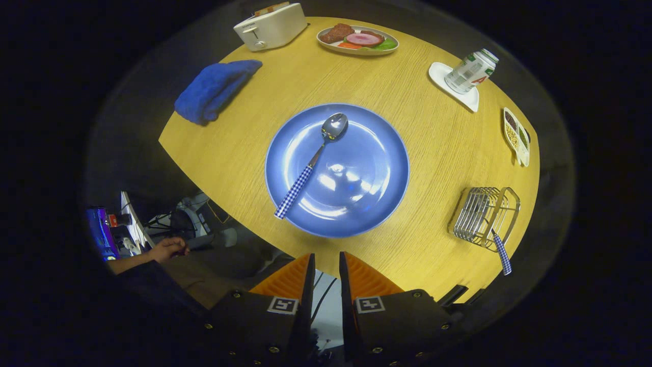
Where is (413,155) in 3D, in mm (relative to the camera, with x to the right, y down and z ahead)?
(132, -63, 237)

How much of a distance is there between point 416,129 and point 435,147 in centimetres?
4.7

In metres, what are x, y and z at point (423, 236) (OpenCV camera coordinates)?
(0.153, 0.087, 0.236)

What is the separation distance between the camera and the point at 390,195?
8.94 inches

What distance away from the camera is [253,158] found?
0.257 m

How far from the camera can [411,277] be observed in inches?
9.23

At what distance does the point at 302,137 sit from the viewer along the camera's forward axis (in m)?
0.240

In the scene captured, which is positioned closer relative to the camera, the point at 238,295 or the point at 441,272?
the point at 238,295

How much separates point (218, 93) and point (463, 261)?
2.030 feet

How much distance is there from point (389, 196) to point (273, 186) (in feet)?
0.544

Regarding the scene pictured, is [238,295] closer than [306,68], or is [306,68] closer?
[238,295]

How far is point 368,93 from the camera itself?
241mm

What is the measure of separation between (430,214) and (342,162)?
173mm

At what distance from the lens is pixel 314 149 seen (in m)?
0.242

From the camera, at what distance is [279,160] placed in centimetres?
23.8

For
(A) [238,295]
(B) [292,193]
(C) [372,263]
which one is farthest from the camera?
(C) [372,263]

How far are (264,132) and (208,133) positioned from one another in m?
0.153

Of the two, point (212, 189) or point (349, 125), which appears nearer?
point (349, 125)

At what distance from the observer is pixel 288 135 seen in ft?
0.762

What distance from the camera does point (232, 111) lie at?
0.262 m

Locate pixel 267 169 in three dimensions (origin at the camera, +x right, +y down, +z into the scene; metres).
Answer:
(-0.089, -0.033, 0.223)

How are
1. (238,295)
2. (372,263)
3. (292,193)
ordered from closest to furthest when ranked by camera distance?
(238,295) < (292,193) < (372,263)

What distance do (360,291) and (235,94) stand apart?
0.424 metres
